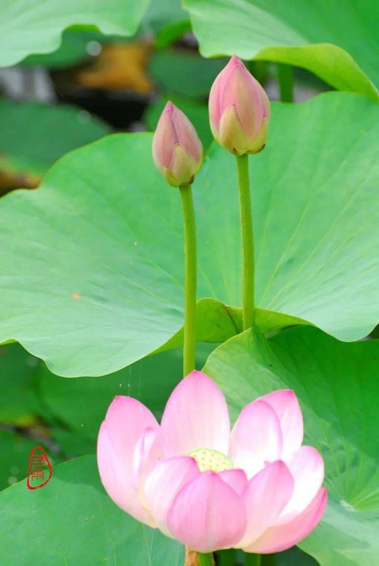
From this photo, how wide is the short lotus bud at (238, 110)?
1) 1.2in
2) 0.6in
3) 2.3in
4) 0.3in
3) 2.3in
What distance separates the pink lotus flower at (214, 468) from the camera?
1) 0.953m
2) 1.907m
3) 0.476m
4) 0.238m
1) 0.953m
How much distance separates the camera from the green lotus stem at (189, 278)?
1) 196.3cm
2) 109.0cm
2) 109.0cm
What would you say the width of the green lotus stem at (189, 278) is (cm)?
1.0cm
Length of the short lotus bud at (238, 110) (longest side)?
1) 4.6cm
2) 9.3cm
2) 9.3cm
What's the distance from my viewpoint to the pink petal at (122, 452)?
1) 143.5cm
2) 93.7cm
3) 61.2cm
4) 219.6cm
2) 93.7cm
